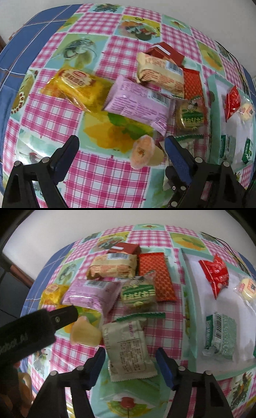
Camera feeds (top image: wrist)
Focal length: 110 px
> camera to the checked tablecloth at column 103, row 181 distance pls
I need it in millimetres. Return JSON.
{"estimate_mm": 134}
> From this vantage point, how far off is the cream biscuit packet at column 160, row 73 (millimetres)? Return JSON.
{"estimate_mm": 167}
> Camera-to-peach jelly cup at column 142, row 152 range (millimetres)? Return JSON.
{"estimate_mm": 133}
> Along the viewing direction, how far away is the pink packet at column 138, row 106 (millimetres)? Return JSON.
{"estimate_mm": 141}
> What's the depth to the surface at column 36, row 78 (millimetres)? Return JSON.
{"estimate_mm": 171}
